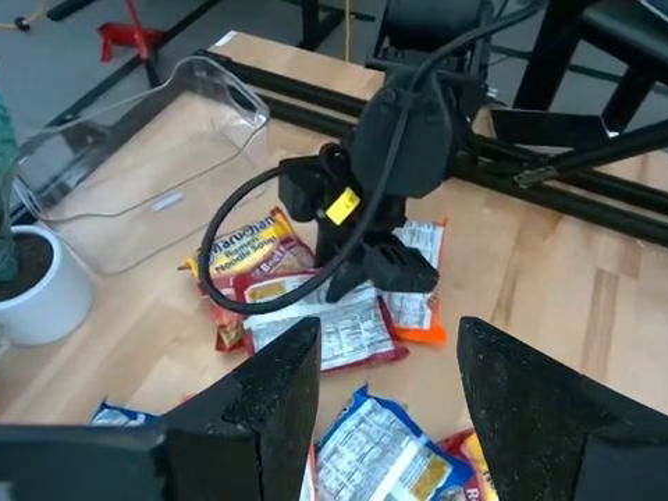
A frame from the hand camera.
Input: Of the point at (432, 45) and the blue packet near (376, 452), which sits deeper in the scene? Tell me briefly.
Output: It's the blue packet near (376, 452).
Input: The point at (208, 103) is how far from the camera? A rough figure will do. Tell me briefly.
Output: The point at (208, 103) sits about 27 in away.
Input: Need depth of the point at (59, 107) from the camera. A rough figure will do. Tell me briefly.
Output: Somewhere near 82 in.
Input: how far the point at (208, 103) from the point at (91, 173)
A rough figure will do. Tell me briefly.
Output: Straight line: 8 in.
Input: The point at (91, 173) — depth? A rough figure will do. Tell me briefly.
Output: Close to 23 in.
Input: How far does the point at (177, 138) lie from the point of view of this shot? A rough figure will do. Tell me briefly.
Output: About 25 in.
